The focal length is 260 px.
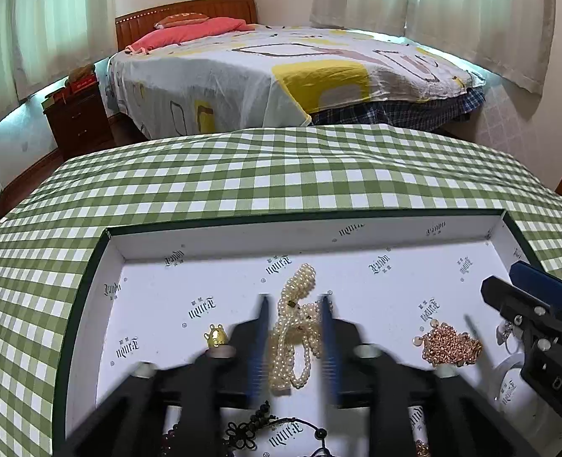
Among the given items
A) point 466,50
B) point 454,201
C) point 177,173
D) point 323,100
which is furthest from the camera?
point 466,50

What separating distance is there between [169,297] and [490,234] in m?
0.274

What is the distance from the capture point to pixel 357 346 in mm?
85

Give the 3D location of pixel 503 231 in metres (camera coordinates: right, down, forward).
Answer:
(0.198, 0.000, 0.168)

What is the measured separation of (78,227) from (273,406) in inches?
10.01

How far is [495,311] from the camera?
138mm

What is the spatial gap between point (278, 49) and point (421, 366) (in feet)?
2.145

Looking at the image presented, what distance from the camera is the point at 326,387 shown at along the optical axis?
4.72 inches

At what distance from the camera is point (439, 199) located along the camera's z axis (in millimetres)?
222

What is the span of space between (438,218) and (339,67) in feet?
1.156

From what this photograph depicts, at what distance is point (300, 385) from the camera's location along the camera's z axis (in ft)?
0.396

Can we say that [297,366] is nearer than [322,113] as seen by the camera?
Yes

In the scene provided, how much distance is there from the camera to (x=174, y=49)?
3.214 ft

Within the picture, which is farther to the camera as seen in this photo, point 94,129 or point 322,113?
point 94,129

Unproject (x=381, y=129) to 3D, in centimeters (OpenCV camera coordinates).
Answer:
(15.4, -15.4, 35.8)

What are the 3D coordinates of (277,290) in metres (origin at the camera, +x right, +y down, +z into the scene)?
(-0.002, 0.040, 0.163)

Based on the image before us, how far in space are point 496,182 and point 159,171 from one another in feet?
1.436

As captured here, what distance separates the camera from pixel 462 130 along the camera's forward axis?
1.249 metres

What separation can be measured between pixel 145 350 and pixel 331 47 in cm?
79.3

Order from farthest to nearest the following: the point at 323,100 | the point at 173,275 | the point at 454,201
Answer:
the point at 323,100 > the point at 454,201 > the point at 173,275

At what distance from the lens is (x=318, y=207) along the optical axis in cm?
22.0

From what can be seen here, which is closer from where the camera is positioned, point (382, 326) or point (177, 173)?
point (382, 326)

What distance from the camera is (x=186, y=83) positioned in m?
0.521
